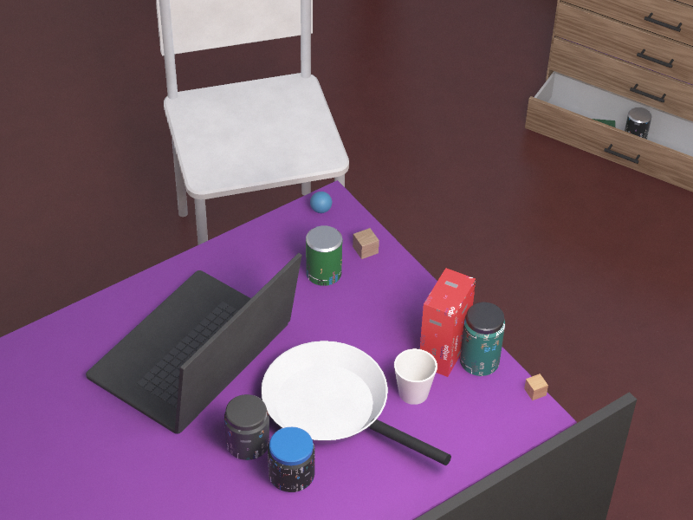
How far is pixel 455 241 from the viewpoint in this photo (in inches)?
172.26

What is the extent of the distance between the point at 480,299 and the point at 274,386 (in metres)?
1.475

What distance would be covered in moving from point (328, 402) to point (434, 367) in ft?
0.705

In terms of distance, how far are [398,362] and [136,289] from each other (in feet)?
1.932

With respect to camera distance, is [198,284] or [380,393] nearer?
[380,393]

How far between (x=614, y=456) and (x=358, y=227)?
2.540 feet

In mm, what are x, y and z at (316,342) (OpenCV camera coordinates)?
(-58, 162, 2887)

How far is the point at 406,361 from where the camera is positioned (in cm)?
284.1

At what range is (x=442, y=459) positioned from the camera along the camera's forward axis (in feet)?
8.758

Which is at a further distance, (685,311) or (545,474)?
(685,311)

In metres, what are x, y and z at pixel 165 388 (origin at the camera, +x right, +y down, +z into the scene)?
(-0.348, 0.248, 2.843)

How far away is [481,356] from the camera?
2844 millimetres

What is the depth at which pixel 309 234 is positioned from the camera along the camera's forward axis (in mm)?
2998

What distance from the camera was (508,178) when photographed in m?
4.567

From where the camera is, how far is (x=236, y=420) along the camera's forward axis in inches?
105.46

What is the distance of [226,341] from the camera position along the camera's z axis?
8.921ft

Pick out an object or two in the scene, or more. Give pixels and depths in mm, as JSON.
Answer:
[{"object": "cube", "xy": [535, 386], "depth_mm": 2838}, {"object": "pan", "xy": [333, 395], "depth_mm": 2849}]
